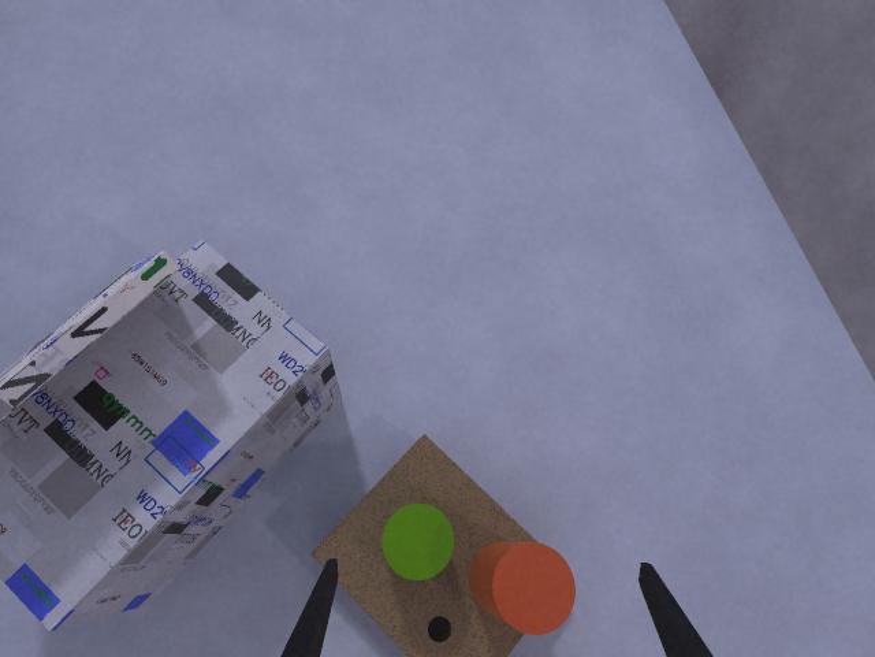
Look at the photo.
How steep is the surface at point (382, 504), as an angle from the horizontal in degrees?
0
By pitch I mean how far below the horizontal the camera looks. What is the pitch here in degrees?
69
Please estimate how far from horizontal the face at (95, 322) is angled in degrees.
35
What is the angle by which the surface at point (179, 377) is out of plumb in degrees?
90
